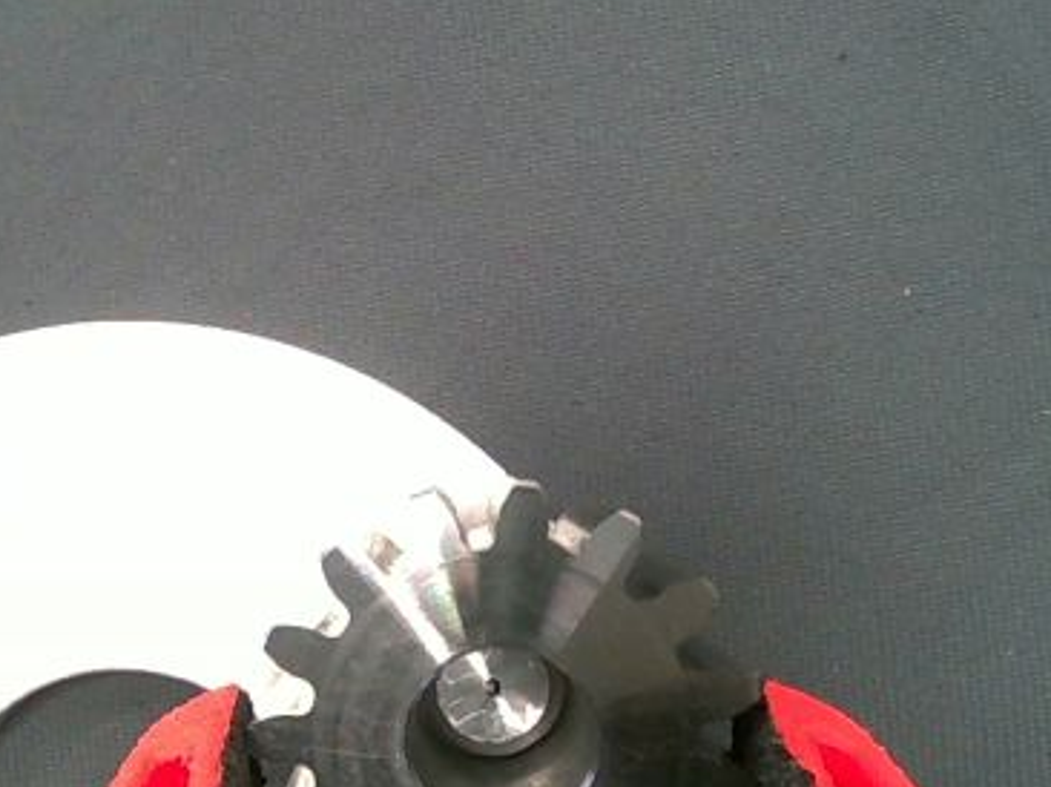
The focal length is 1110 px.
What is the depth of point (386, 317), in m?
0.140
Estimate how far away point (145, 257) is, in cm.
14.1
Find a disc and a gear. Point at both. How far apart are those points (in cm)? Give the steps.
Disc: at (87, 498), depth ≈ 13.5 cm
Gear: at (501, 762), depth ≈ 9.1 cm
Offset across the image ≈ 5.1 cm
Depth offset = 13.5 − 9.1 = 4.4 cm
Distance = √(offset across the image² + depth offset²) = √(5.1² + 4.4²) = 6.7 cm
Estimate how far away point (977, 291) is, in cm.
13.7
